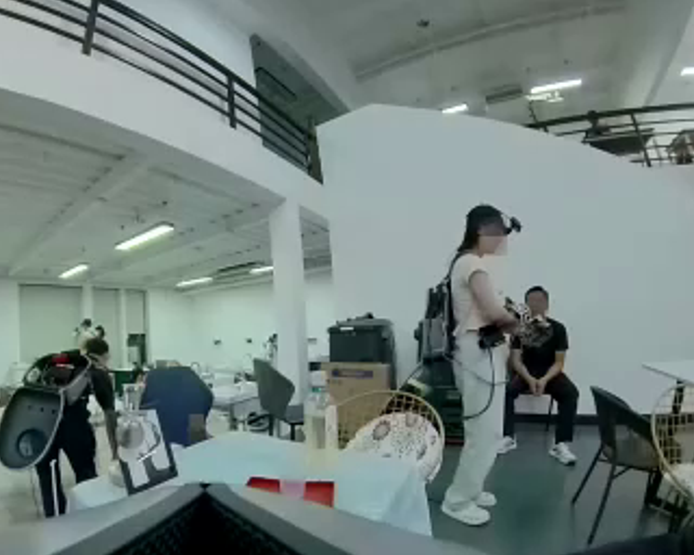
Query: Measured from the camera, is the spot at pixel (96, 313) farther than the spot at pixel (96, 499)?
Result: Yep.
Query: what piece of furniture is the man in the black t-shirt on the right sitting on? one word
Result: chair
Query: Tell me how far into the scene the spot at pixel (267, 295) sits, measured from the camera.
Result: Around 6.12 m.
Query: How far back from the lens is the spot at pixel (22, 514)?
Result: Around 0.96 m.
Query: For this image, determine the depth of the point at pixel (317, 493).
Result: Around 0.62 m.
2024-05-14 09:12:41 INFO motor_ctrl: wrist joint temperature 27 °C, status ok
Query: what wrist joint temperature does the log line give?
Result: 27 °c
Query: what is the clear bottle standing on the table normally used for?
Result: holding liquids
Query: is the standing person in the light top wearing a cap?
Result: yes, they have a dark cap on.
